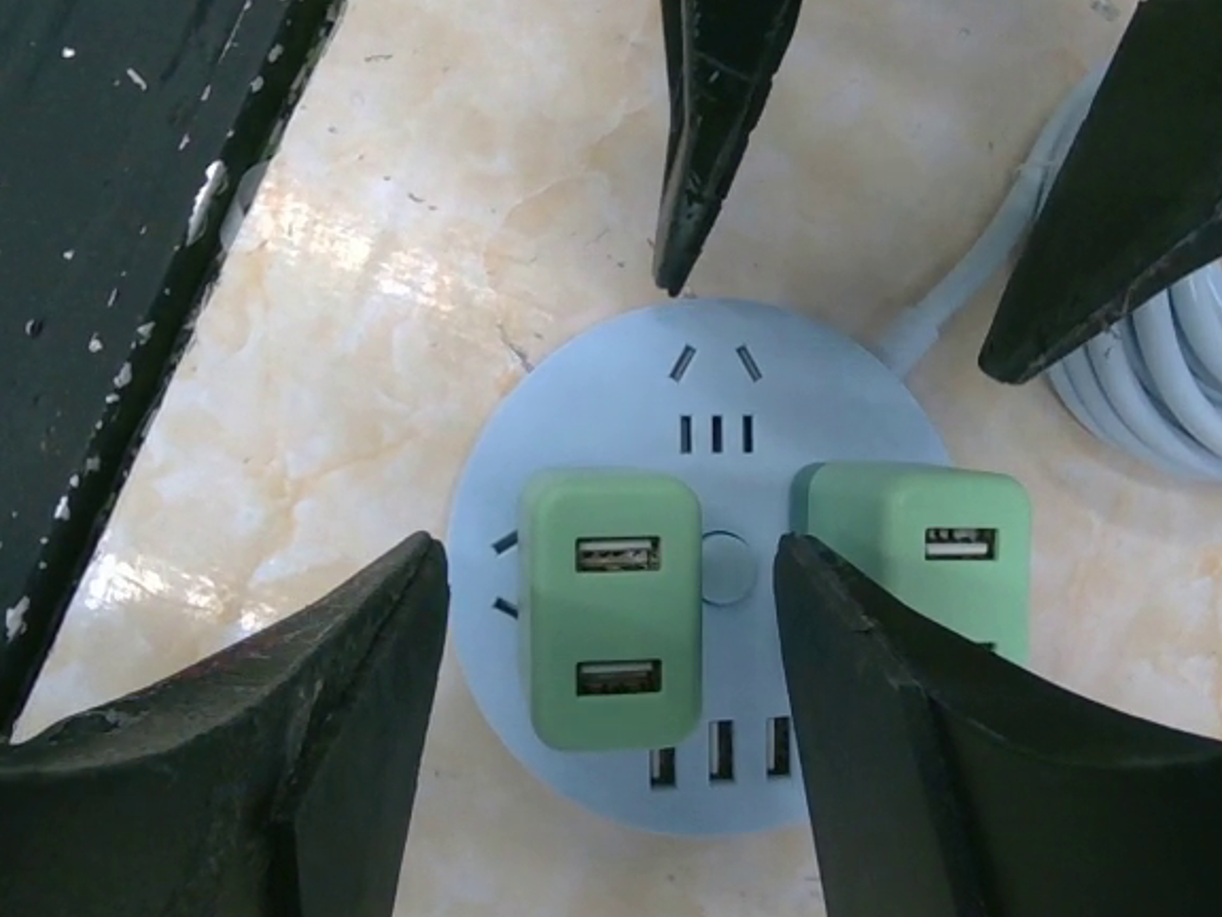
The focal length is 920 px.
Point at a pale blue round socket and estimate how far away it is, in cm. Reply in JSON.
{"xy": [686, 366], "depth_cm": 18.2}
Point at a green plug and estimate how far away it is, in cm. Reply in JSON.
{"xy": [609, 521], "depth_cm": 13.3}
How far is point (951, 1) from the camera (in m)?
0.223
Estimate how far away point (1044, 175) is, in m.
0.220
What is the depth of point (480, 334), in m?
0.204
